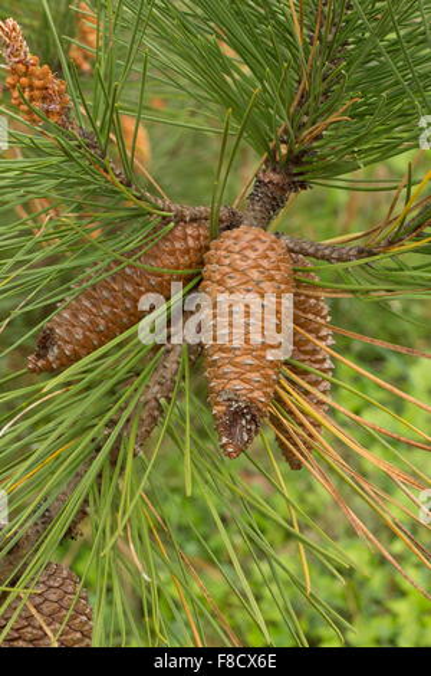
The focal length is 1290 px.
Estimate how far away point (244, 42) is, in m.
0.63
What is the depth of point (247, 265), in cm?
59.3
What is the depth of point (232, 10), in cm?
62.9
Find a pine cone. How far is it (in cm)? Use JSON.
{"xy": [247, 358], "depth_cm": 58.1}
